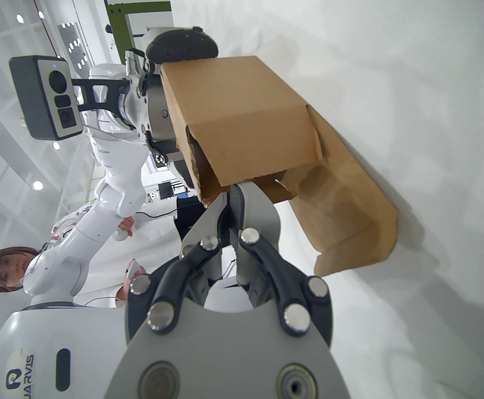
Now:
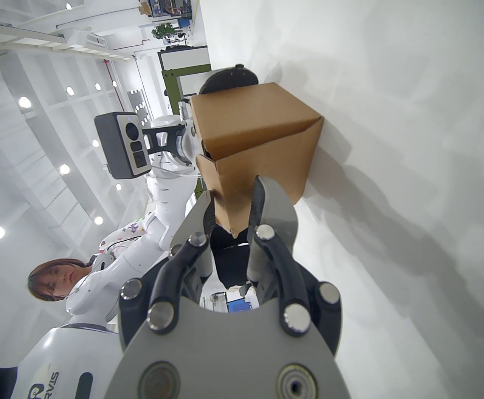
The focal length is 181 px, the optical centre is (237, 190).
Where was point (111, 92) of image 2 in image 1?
[37, 26]
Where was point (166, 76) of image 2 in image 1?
[111, 12]
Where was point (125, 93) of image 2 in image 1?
[55, 26]
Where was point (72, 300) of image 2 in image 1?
[29, 281]
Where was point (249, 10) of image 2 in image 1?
out of view
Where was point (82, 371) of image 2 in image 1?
[58, 349]
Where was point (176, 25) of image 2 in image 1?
out of view
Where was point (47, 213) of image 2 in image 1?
out of view
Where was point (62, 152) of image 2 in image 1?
out of view
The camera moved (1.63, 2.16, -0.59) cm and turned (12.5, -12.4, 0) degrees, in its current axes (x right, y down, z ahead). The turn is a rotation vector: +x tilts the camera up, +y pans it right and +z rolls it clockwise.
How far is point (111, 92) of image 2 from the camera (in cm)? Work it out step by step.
In image 1: (37, 26)
Lens distortion: too large to triangulate
Estimated depth ~ 599.1 cm
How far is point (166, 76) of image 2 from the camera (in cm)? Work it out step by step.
In image 1: (111, 12)
Lens distortion: too large to triangulate
Estimated depth ~ 72.8 cm
